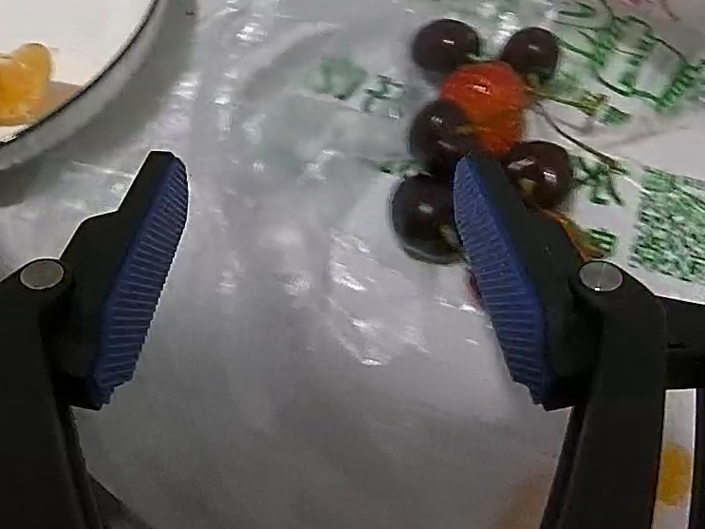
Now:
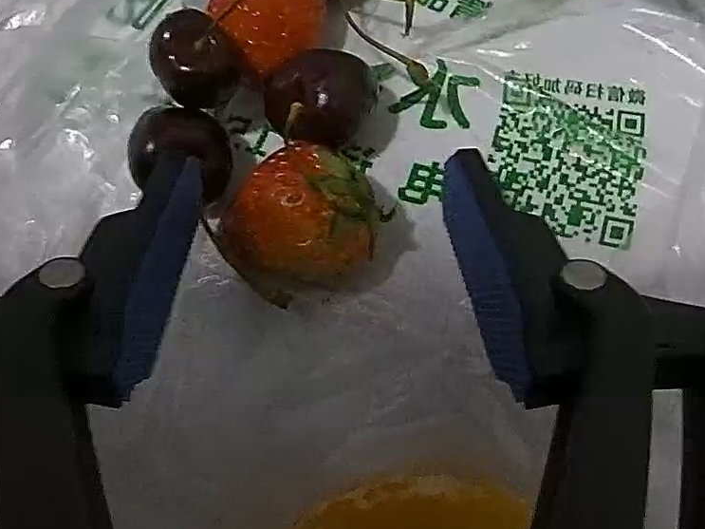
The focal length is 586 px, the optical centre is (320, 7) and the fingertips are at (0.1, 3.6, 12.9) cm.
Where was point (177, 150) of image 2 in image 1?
[443, 211]
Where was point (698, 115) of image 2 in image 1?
out of view
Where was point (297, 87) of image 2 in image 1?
[533, 169]
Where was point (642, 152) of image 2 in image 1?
out of view
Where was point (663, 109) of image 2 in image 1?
out of view
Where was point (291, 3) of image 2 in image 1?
[512, 102]
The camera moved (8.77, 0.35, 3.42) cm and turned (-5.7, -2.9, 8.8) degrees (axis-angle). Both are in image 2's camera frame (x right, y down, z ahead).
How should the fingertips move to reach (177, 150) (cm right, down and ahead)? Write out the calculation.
Same point in image 1: (443, 211)
Lens distortion: small
Corrected for the turn = (443, 211) rotated by (5.7, 2.9, -8.8) degrees = (495, 127)
Disparity in x = 495 - 177 = 318 px
Pixels from centre = 495 - 320 = 175 px
Depth = (focal length * move right - pixels from centre * move ahead) / disparity = (586 * 8.77 - 175 * 3.42) / 318 = (5139.22 - 598.5) / 318 = 4540.72 / 318 = 14.3 cm
Right of the camera ≈ -3.6 cm
Down from the camera ≈ 3.6 cm
Offset = (right, down, depth) - fingertips = (-3.6, 3.6, 14.3) - (0.1, 3.6, 12.9) = (-3.7, 0.0, 1.4) cm
Is that point where the fingertips would close? maybe
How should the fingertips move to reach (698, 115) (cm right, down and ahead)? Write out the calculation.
Same point in image 1: out of view, so can't triangulate
Estimated depth ≈ 13.1 cm
Right of the camera ≈ 10.1 cm
Down from the camera ≈ 2.9 cm
Offset = (right, down, depth) - fingertips = (10.1, 2.9, 13.1) - (0.1, 3.6, 12.9) = (10.0, -0.7, 0.2) cm
Is that point where the fingertips would close? no
